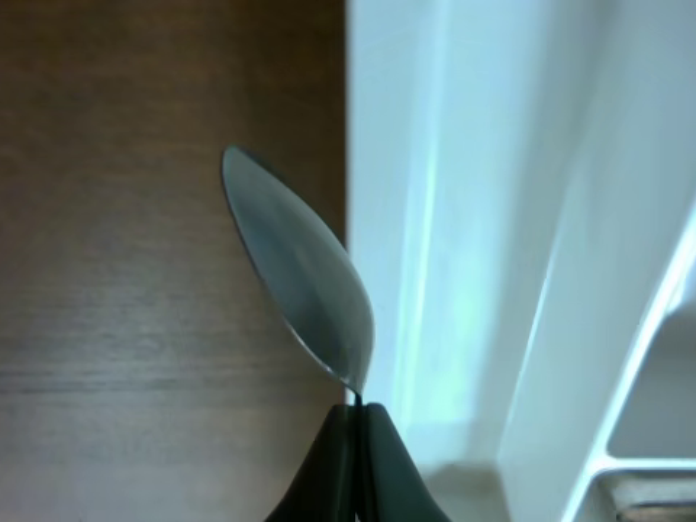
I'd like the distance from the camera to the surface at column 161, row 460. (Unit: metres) 0.256 m
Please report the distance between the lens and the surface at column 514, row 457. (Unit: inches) 9.0 in
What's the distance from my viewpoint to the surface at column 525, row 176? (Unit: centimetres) 16.8 cm
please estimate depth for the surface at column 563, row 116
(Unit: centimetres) 15.5 cm
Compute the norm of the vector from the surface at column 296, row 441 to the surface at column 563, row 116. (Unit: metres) 0.196 m
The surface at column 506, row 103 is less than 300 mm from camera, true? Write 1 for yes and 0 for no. 1
